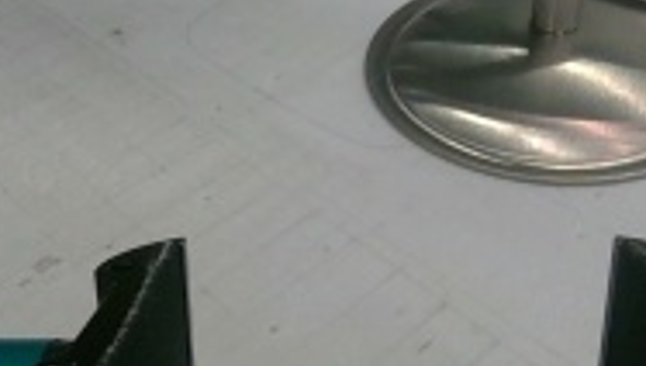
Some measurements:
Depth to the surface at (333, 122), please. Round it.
0.29 meters
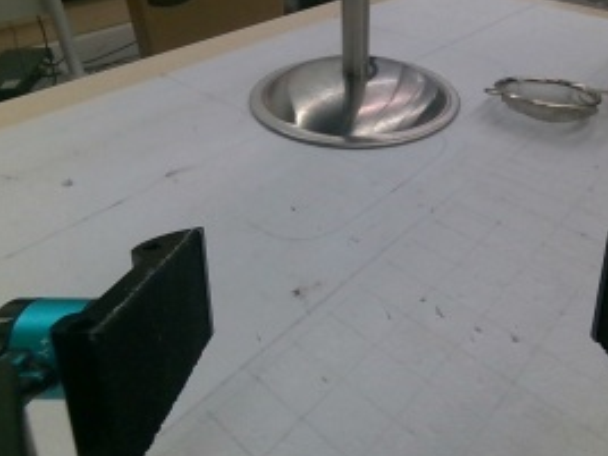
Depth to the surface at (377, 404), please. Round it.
0.17 meters
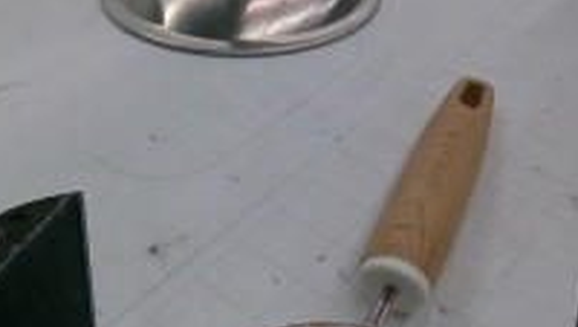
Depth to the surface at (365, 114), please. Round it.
0.26 meters
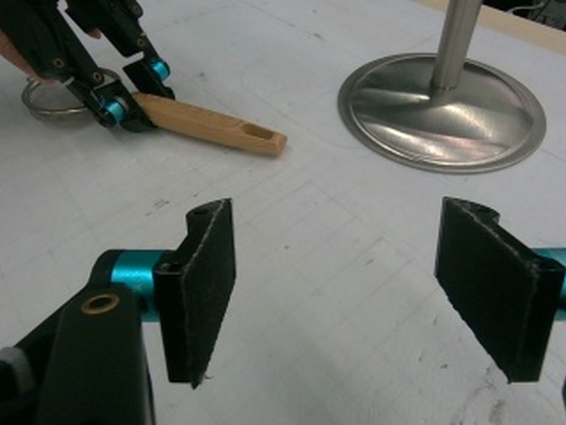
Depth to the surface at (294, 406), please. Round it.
0.16 meters
